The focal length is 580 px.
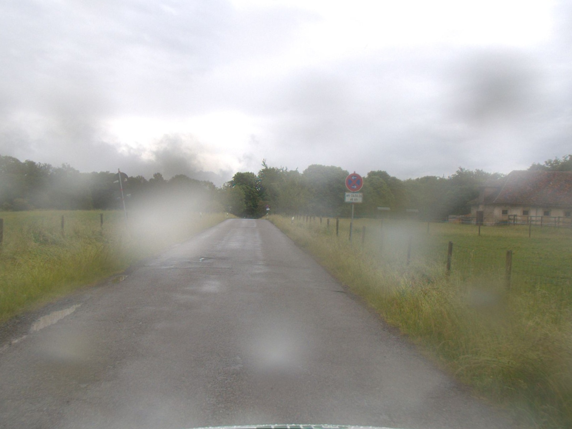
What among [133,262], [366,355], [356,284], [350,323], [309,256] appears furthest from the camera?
[309,256]

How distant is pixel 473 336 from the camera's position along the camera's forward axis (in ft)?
22.1

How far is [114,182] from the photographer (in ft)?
68.8

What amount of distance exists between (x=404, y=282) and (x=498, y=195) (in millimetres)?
74716

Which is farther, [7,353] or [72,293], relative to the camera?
[72,293]

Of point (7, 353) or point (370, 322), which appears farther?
point (370, 322)

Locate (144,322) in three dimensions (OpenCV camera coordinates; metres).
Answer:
(-1.94, 1.41, 7.85)

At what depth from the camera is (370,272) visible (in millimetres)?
12059

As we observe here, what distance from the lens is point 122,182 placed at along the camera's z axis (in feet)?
68.7

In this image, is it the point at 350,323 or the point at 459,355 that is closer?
the point at 459,355

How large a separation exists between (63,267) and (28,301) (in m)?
2.36

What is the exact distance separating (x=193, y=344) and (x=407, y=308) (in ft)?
13.2

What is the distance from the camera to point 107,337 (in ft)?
22.7

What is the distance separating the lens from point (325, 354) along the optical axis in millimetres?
6396

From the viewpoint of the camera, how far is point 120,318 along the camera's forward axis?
8127 mm

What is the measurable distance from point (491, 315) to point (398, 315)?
223 centimetres

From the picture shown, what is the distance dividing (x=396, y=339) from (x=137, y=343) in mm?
3232

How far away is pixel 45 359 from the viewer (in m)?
5.90

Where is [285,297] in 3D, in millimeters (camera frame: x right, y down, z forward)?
(-6, 1433, 10502)

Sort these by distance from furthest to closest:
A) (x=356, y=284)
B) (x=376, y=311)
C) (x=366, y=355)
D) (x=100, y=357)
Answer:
(x=356, y=284) > (x=376, y=311) > (x=366, y=355) > (x=100, y=357)

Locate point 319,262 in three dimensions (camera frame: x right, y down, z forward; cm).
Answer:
(102, 139, 1772)

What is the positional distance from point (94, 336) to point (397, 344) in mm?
3731

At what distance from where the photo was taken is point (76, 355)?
6.07 m
